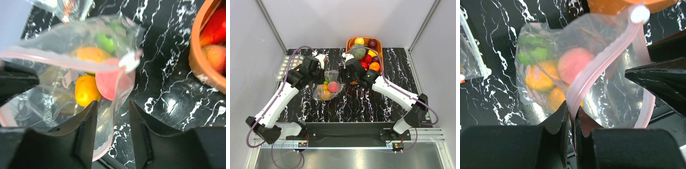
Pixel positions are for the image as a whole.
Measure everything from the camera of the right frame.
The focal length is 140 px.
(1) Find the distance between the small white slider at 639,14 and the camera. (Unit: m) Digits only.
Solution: 0.135
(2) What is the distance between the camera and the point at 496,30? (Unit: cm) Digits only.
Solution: 36.1
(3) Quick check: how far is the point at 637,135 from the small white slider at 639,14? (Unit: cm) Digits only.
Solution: 14.0
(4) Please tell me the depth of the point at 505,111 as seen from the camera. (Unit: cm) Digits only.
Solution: 38.4
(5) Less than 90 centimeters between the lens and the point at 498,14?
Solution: yep
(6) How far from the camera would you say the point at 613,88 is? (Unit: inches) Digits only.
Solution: 15.9
